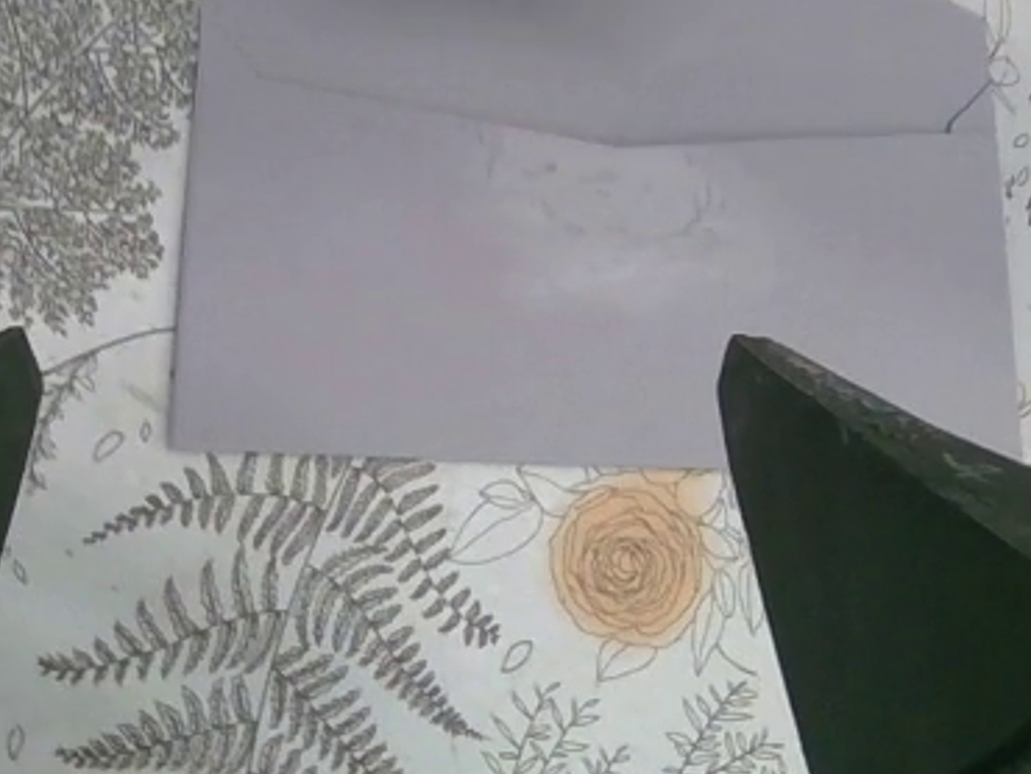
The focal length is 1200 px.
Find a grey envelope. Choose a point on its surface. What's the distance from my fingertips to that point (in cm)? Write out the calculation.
Where the fingertips would meet: pixel (367, 364), depth ≈ 14.9 cm
Grey envelope: pixel (597, 129), depth ≈ 31.5 cm
Forward = object depth - fingertip depth = 31.5 - 14.9 = 16.6 cm
Right of the fingertips ≈ 5.8 cm
Down from the fingertips ≈ -4.1 cm
Straight-line distance = √(forward² + right² + down²) = √(16.6² + 5.8² + (-4.1)²) = 18.1 cm
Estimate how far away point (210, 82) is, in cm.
30.3
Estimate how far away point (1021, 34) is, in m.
0.343
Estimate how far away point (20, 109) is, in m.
0.296
